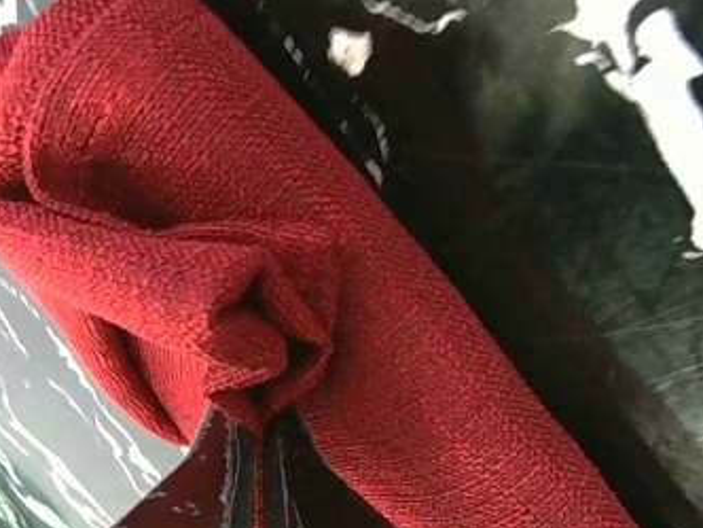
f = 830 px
Question: Tell me the distance from the camera to pixel (134, 488). Roughly is fine.
Answer: about 10 inches

Question: What's the range from the camera to pixel (695, 386)? Roughly is fine.
Answer: about 4 inches

Question: So how far away from us is pixel (269, 18) in this picture? Roughly is fine.
Answer: about 5 inches

Question: Which one's nearer, pixel (687, 60) or pixel (62, 505)?
Answer: pixel (687, 60)

Question: Work out how far pixel (291, 107) is from the camera's viewpoint. Roughly is fine.
Answer: about 5 inches

Question: What's the spatial distance between pixel (62, 505) and pixel (687, 60)? Roughly is fine.
Answer: about 12 inches

